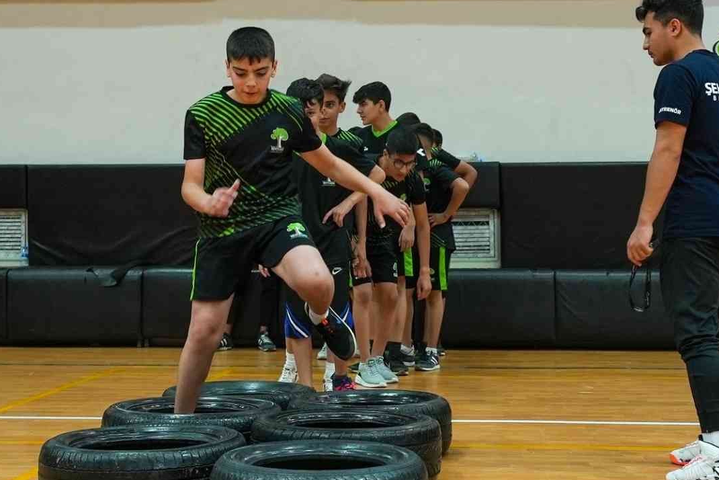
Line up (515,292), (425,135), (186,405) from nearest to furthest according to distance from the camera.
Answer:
1. (186,405)
2. (425,135)
3. (515,292)

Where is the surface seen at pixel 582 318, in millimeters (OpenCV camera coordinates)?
(2058, 730, 10079)

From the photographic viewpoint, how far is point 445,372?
8677 mm

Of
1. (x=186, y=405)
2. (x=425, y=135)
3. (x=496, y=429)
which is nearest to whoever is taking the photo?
(x=186, y=405)

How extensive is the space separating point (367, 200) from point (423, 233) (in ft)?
1.84

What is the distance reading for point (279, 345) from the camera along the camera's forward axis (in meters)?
10.5

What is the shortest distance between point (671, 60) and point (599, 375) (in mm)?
4176

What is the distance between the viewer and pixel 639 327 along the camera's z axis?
32.9 ft

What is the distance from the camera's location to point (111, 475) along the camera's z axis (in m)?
4.14

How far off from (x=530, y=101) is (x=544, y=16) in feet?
2.74

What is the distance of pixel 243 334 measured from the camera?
1058 centimetres

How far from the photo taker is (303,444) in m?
4.29

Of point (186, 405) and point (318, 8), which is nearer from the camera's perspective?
point (186, 405)

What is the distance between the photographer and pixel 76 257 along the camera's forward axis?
10901mm

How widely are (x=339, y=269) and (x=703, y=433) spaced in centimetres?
268

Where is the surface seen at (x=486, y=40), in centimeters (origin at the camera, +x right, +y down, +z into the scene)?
(125, -195, 1071)

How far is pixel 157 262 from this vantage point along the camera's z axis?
35.4 feet

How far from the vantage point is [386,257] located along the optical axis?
768 centimetres

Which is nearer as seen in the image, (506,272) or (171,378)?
(171,378)

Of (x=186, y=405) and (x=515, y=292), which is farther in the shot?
(x=515, y=292)

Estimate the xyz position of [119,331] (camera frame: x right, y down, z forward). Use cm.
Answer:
(-229, 87, 1059)

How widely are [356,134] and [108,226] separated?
158 inches

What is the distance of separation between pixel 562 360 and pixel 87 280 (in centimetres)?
454
